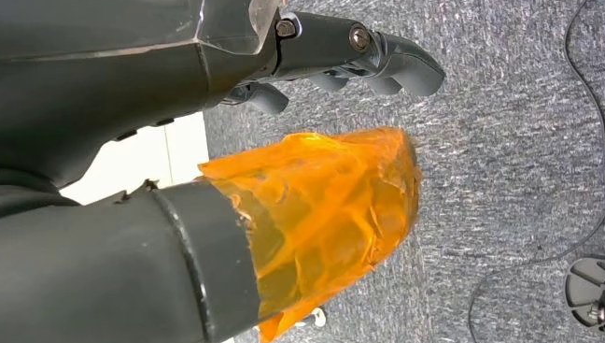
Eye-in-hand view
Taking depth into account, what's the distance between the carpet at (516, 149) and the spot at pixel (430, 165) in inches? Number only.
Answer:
6.2
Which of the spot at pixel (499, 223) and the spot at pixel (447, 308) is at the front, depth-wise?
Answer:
spot at pixel (499, 223)
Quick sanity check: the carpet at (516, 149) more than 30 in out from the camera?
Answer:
no
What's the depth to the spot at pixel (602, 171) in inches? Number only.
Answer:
19.6
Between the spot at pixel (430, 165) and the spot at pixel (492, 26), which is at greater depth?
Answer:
spot at pixel (430, 165)
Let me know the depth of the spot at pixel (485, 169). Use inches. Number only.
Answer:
24.7
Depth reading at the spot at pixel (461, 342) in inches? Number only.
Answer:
27.6
